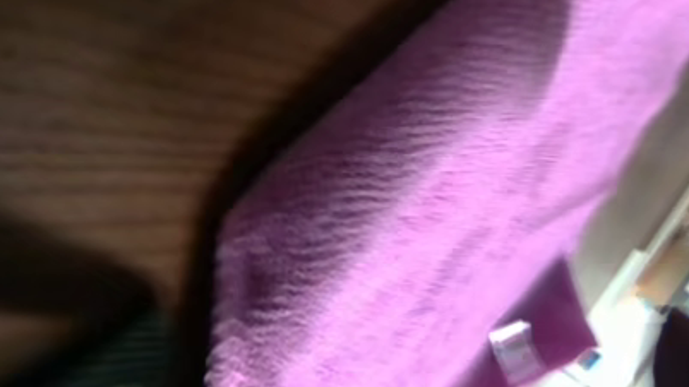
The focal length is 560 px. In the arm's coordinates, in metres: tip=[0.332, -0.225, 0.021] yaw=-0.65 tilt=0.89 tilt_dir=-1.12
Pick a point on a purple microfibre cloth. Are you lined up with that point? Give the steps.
Purple microfibre cloth: pixel (600, 12)
Spot straight below the gripper: (352, 291)
Error right in the image ≈ 0.080 m
Error up in the image ≈ 0.020 m
Image right, in the arm's axes = (cos(yaw), sin(yaw)) = (cos(-0.65), sin(-0.65)) = (0.796, -0.605)
Image up, in the arm's axes = (-sin(yaw), cos(yaw)) = (0.605, 0.796)
Move = error right · image right + error up · image up = 0.080 · (0.796, -0.605) + 0.020 · (0.605, 0.796) = (0.076, -0.032) m
Goal = tip + move = (0.332, -0.225) + (0.076, -0.032) = (0.408, -0.257) m
Distance to move = √(0.076² + (-0.032)²) = 0.082 m
Lined up (within 0.02 m)? 0.082 ≥ 0.02, so no
